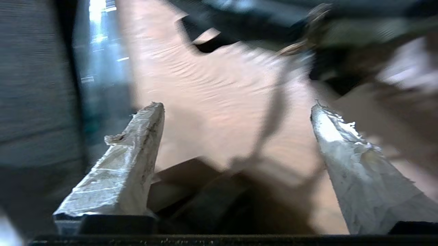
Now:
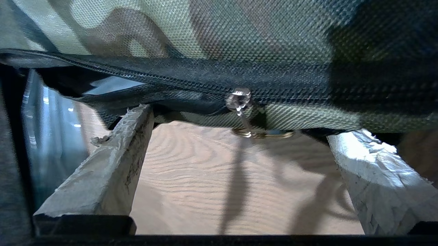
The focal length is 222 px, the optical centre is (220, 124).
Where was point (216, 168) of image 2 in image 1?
[260, 90]
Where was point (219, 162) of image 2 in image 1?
[264, 84]
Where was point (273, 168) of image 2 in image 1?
[314, 87]
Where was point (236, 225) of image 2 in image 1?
[274, 139]
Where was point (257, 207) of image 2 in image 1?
[295, 122]
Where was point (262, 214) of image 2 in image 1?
[299, 127]
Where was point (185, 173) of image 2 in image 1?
[230, 97]
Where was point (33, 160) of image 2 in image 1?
[87, 90]
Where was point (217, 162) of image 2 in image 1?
[262, 84]
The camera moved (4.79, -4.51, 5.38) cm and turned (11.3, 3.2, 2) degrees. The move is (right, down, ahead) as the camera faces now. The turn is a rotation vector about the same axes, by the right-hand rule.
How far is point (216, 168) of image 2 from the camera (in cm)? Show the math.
In image 1: (260, 90)
Lens distortion: small
Corrected for the turn = (260, 90) rotated by (-11.3, -3.2, -2) degrees = (246, 133)
Shift in y = 133 − 168 = -35 px
Pixels from centre = 133 − 124 = 9 px
Depth = (focal length × move down − pixels from centre × move ahead) / shift = (222 × (-4.51) − 9 × 5.38) / (-35) = (-1001.22 − 48.42) / (-35) = -1049.64 / (-35) = 30.0 cm
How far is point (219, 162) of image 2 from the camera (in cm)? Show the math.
In image 1: (264, 84)
Lens distortion: small
Corrected for the turn = (264, 84) rotated by (-11.3, -3.2, -2) degrees = (250, 127)
Shift in y = 127 − 162 = -35 px
Pixels from centre = 127 − 124 = 3 px
Depth = (focal length × move down − pixels from centre × move ahead) / shift = (222 × (-4.51) − 3 × 5.38) / (-35) = (-1001.22 − 16.14) / (-35) = -1017.36 / (-35) = 29.1 cm
